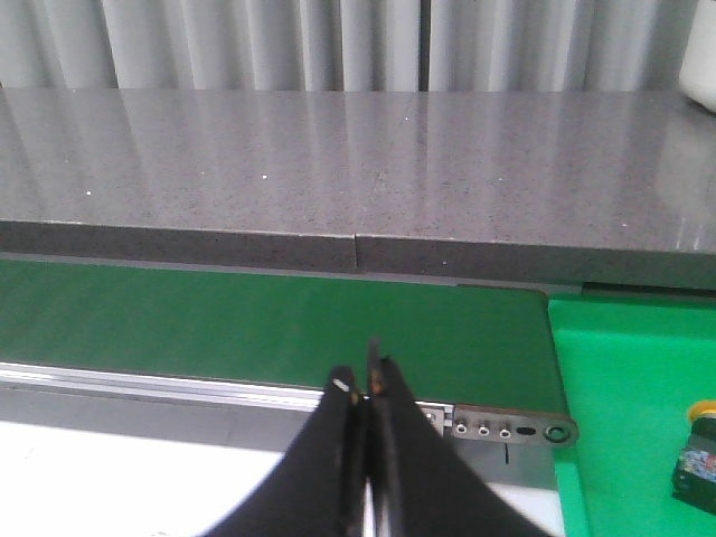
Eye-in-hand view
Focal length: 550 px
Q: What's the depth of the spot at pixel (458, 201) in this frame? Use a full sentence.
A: Measured from the camera, the spot at pixel (458, 201) is 619 millimetres away.
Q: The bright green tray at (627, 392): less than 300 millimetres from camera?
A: No.
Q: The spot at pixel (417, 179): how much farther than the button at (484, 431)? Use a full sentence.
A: The spot at pixel (417, 179) is more remote from the camera than the button at (484, 431) by 310 millimetres.
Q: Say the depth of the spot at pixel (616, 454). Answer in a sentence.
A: The distance from the camera to the spot at pixel (616, 454) comes out to 422 millimetres.
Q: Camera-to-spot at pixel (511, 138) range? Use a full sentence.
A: The range from the camera to the spot at pixel (511, 138) is 819 millimetres.
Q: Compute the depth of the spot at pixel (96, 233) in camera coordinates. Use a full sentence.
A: The spot at pixel (96, 233) appears at a camera distance of 607 millimetres.
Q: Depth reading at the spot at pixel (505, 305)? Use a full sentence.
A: Along the camera's viewing axis, the spot at pixel (505, 305) is 474 millimetres out.
